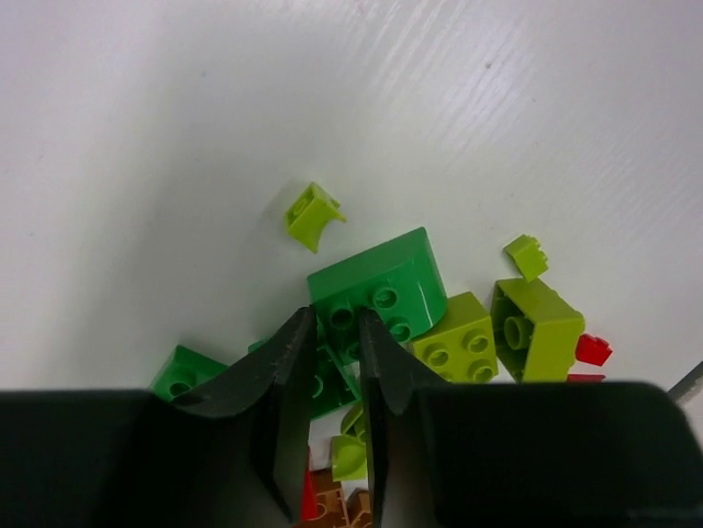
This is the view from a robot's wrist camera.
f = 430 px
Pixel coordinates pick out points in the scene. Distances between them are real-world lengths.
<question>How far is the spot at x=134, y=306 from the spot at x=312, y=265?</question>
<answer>about 6.5 cm</answer>
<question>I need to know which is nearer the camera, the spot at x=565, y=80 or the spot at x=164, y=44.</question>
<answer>the spot at x=164, y=44</answer>
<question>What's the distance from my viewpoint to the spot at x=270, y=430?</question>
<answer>about 8.3 cm</answer>
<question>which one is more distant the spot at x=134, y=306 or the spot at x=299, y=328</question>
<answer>the spot at x=134, y=306</answer>
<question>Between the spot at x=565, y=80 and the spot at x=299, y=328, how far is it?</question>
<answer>about 12.0 cm</answer>
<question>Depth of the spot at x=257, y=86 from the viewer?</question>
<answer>about 12.8 cm</answer>
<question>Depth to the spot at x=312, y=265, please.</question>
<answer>about 15.9 cm</answer>
